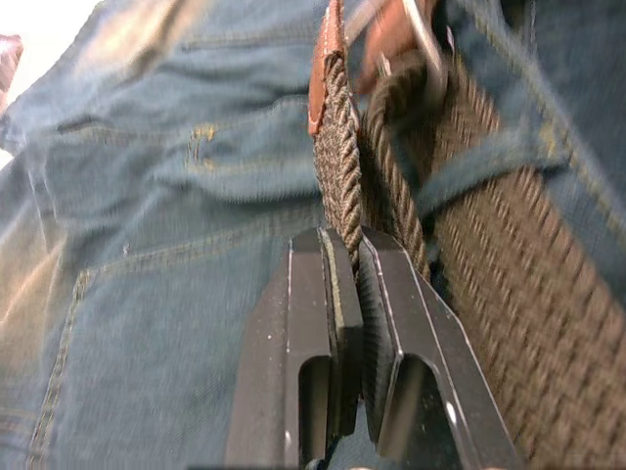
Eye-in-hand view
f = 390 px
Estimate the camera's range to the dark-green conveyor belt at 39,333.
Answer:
No dark-green conveyor belt visible
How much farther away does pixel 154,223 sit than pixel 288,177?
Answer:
1.4 inches
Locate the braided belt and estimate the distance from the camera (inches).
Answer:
342,185, 3.5 inches
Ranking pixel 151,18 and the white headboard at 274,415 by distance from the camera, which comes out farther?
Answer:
Not in frame
